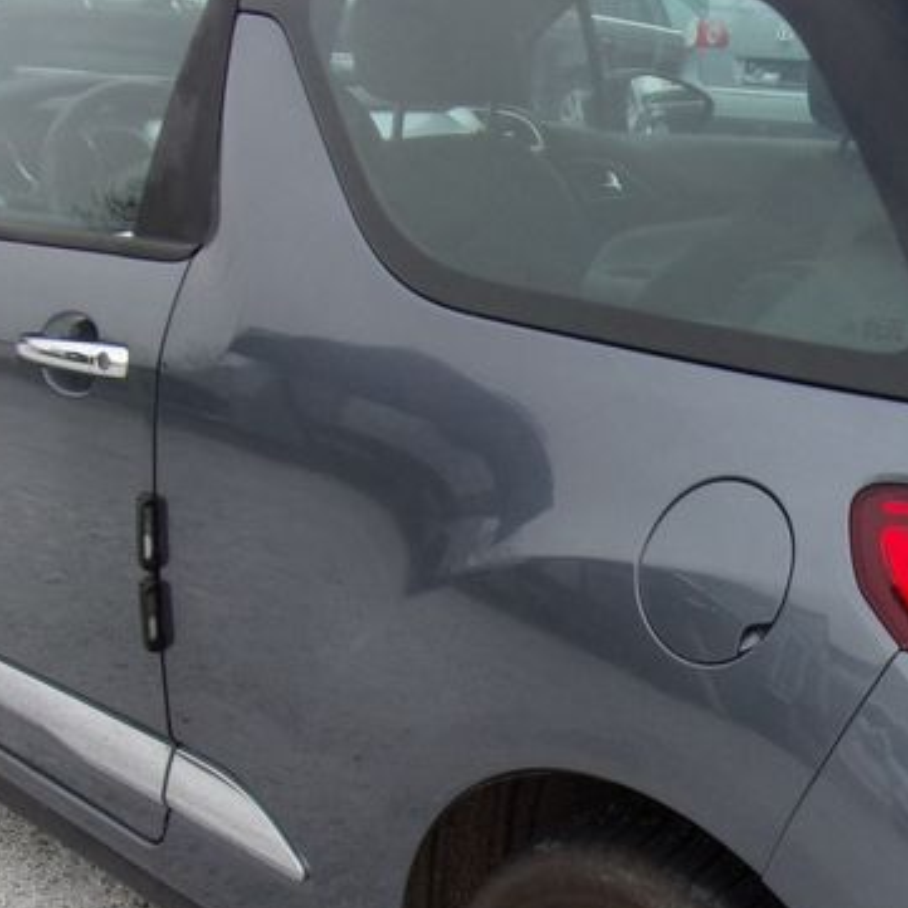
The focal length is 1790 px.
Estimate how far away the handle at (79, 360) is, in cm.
193.0
